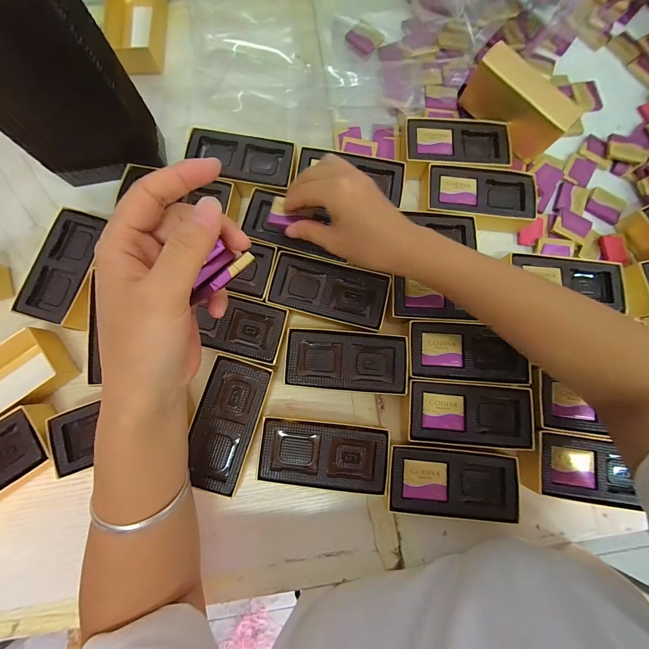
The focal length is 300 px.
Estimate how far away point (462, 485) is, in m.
0.262
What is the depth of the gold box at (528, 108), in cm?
32.8
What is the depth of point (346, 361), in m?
0.280
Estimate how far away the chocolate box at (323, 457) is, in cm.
28.1
